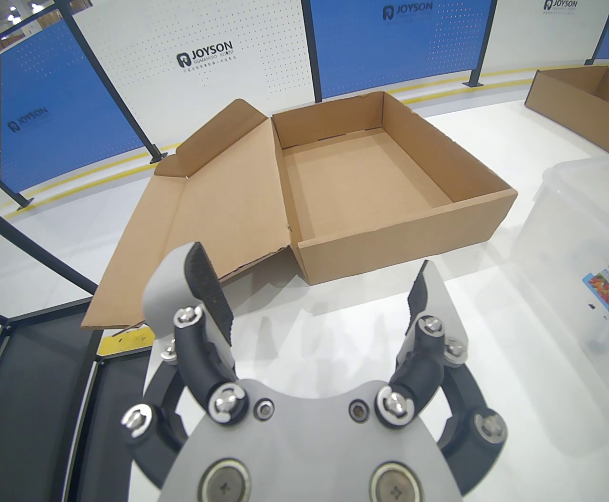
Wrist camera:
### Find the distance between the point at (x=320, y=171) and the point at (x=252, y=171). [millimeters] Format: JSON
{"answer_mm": 120}

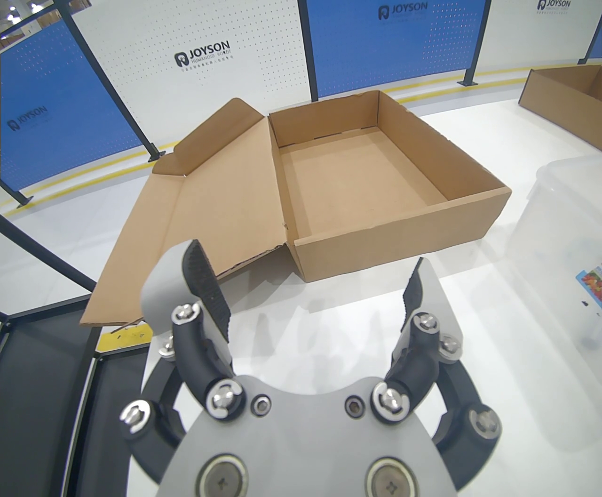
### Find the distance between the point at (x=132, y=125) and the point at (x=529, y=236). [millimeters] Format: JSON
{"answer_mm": 2138}

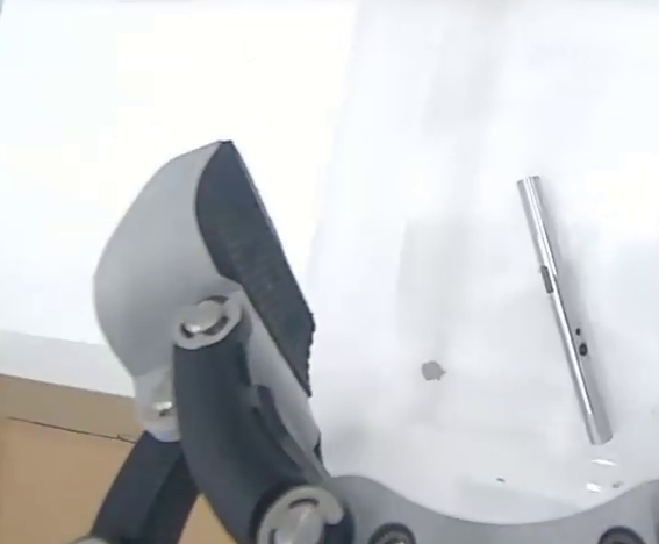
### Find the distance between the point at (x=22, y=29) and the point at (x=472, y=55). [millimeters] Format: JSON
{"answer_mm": 337}

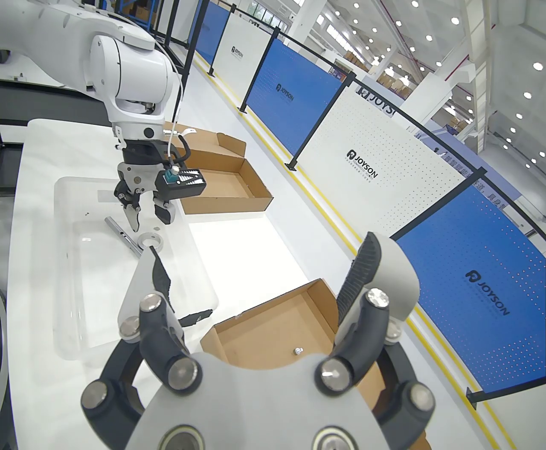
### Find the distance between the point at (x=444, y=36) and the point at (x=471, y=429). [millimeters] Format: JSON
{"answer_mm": 4842}

